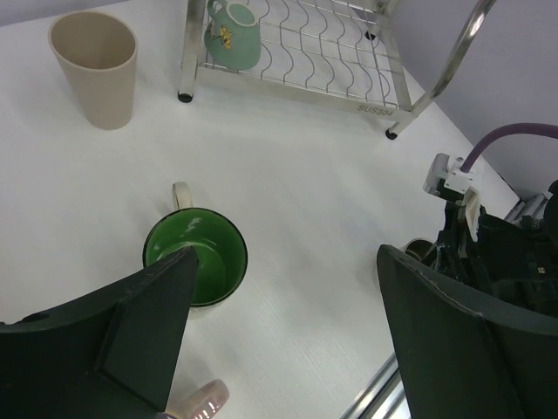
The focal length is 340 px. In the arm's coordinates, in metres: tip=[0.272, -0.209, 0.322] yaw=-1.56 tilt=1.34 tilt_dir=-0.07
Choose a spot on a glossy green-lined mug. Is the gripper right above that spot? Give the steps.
Glossy green-lined mug: at (202, 229)
Going straight down, the gripper lands at: (205, 330)
Gap right in the picture: about -0.021 m
Gap up in the picture: about 0.105 m
Picture right, in the arm's axes = (cos(yaw), sin(yaw)) = (cos(-1.56), sin(-1.56)) = (0.011, -1.000)
Picture up, in the arm's axes = (-sin(yaw), cos(yaw)) = (1.000, 0.011)
Move = gap right * picture right + gap up * picture up = -0.021 * (0.011, -1.000) + 0.105 * (1.000, 0.011) = (0.105, 0.022) m
Target = tip + move = (0.272, -0.209) + (0.105, 0.022) = (0.377, -0.187) m
Length of the move = sqrt(0.105^2 + 0.022^2) = 0.107 m
Lined up (within 0.02 m)? 0.107 >= 0.02, so no
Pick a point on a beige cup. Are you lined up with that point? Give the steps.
Beige cup: at (93, 45)
Going straight down, the gripper lands at: (205, 330)
Gap right in the picture: about -0.179 m
Gap up in the picture: about 0.311 m
Picture right, in the arm's axes = (cos(yaw), sin(yaw)) = (cos(-1.56), sin(-1.56)) = (0.011, -1.000)
Picture up, in the arm's axes = (-sin(yaw), cos(yaw)) = (1.000, 0.011)
Move = gap right * picture right + gap up * picture up = -0.179 * (0.011, -1.000) + 0.311 * (1.000, 0.011) = (0.309, 0.182) m
Target = tip + move = (0.272, -0.209) + (0.309, 0.182) = (0.581, -0.027) m
Length of the move = sqrt(0.309^2 + 0.182^2) = 0.359 m
Lined up (within 0.02 m)? 0.359 >= 0.02, so no
